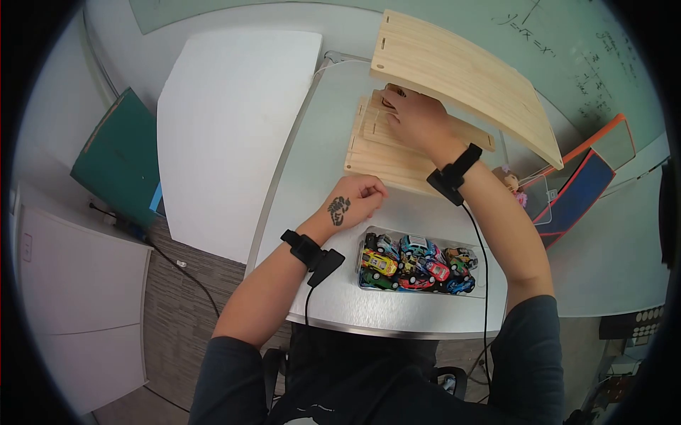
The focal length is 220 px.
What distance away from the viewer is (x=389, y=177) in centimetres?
41.6

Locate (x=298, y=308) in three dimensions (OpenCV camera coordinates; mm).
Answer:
(-76, 162, 342)

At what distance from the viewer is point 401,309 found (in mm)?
367

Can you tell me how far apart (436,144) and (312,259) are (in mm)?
249

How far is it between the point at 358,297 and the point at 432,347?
35.7cm

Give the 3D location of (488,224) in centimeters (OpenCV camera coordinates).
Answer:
(20.7, 1.4, 26.2)

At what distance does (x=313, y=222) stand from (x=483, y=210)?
25.3 centimetres

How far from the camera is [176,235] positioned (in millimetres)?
887

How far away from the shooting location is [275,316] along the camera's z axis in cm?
29.1

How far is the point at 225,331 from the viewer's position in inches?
9.88

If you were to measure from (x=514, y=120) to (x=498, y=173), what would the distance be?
0.251 metres

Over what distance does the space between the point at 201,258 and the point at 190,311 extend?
30.7cm

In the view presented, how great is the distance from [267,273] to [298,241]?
0.220 feet

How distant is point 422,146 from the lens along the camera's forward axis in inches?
11.58

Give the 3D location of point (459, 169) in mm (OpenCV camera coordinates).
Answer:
(158, -62, 264)

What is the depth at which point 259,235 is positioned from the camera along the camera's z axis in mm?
364

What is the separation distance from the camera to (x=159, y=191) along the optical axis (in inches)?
29.86

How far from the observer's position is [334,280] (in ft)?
1.212
